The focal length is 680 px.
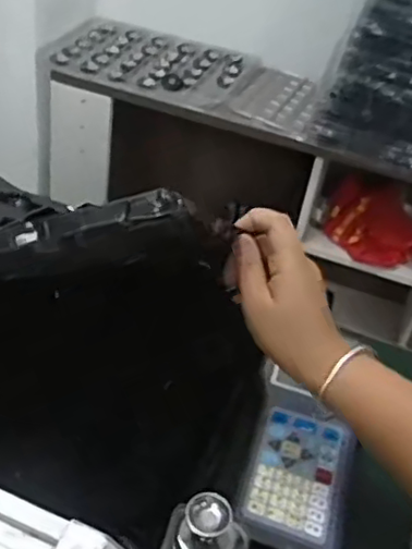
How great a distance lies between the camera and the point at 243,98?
138.5 cm

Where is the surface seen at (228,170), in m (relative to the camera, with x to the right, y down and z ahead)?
(0.056, -0.276, 1.739)

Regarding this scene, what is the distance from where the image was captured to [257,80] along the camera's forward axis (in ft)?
4.804

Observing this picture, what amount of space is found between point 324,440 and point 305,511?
0.222 ft

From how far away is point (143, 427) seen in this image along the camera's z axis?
1.948 ft

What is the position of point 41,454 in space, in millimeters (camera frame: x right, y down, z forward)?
(-132, 142, 554)

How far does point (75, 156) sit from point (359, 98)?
2.100 feet

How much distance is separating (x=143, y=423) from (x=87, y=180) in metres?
1.018

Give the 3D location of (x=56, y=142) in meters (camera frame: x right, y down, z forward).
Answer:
(-0.341, -0.304, 1.497)

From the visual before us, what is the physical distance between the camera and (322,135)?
1.233 m

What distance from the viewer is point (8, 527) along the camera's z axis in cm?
37.4

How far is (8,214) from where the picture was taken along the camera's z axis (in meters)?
0.745

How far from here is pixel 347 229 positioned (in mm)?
1478

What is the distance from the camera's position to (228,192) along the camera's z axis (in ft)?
5.852

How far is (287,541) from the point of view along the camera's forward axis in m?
0.521
